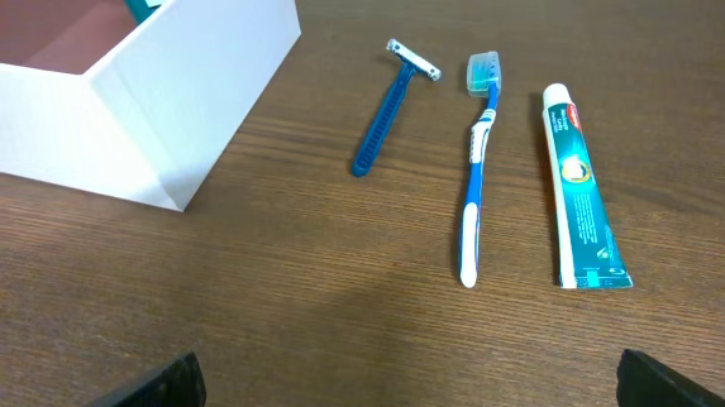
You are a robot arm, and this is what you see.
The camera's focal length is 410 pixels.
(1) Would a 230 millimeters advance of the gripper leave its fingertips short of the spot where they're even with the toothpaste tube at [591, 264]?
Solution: no
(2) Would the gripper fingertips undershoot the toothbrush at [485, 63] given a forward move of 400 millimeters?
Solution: no
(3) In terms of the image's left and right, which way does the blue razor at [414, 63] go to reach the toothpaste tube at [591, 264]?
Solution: right
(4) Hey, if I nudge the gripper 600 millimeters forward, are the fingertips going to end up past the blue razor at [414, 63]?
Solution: yes
